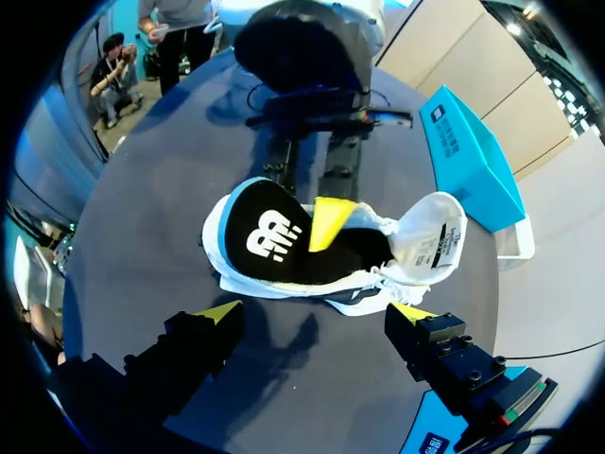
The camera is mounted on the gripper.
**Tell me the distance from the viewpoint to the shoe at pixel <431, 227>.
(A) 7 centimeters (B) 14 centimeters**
B

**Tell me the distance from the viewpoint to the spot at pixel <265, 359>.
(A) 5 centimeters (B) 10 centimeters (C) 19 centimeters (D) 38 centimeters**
C

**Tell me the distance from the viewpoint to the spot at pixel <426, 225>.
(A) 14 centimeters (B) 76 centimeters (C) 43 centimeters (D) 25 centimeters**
A

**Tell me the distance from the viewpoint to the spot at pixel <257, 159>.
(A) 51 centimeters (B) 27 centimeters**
B

